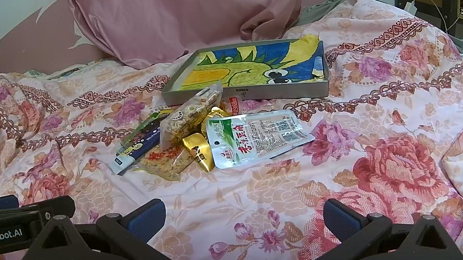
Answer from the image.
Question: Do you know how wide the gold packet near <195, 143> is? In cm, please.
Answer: I'd estimate 3.0 cm.

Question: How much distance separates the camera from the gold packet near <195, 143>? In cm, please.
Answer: It's roughly 35.9 cm from the lens.

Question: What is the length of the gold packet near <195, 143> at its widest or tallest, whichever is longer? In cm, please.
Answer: Around 6.1 cm long.

